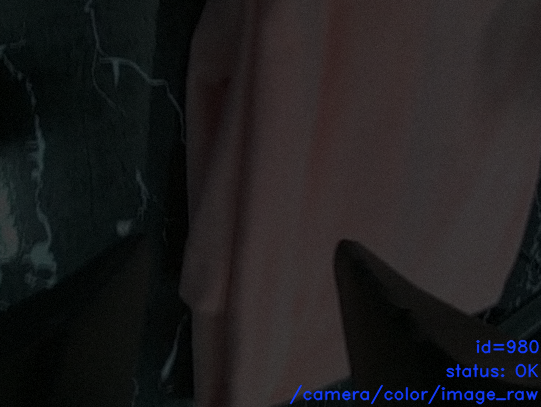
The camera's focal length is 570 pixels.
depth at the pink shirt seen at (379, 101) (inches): 9.1
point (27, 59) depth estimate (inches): 6.5
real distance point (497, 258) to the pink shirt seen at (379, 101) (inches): 6.2
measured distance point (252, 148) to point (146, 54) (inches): 1.9
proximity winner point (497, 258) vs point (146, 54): point (146, 54)
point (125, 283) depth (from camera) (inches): 4.8
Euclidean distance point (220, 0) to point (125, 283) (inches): 4.4
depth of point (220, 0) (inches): 7.5
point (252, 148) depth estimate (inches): 7.4
